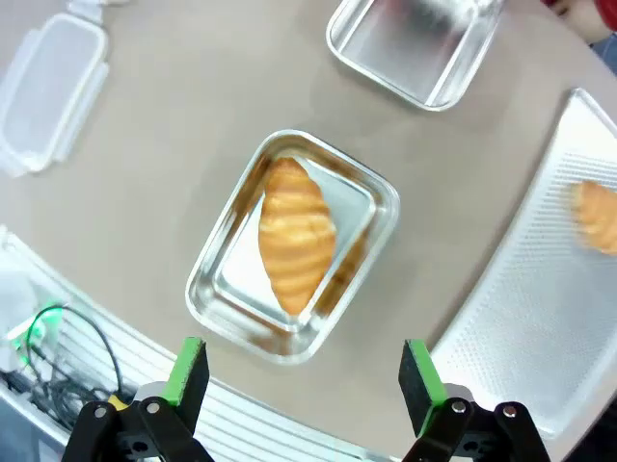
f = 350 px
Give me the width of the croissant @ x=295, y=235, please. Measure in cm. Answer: 6.8 cm
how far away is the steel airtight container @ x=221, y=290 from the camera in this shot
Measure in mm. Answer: 342 mm
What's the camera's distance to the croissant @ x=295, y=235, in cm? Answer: 29.2 cm
